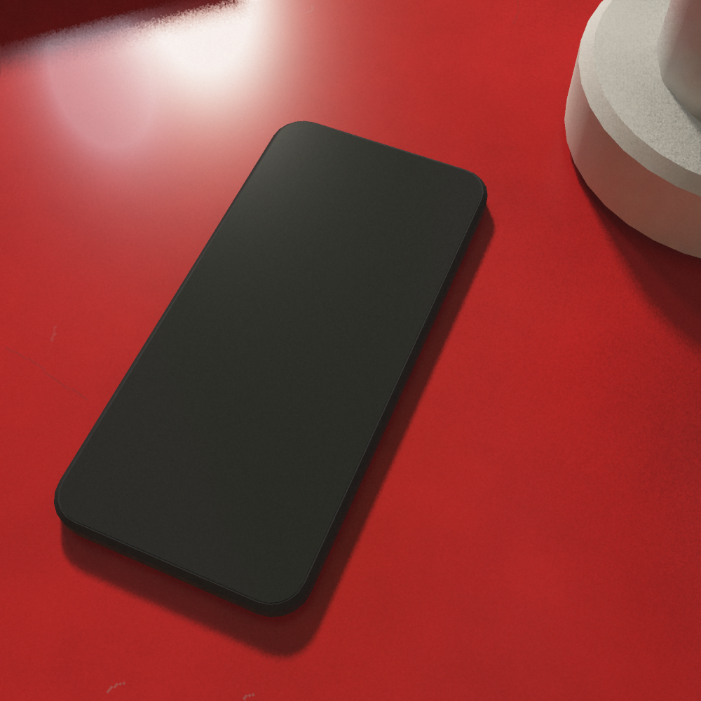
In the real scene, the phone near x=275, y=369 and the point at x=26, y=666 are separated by 4.1 in, point to point.
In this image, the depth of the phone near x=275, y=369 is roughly 11.3 in.
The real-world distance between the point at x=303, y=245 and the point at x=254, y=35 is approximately 4.3 in.
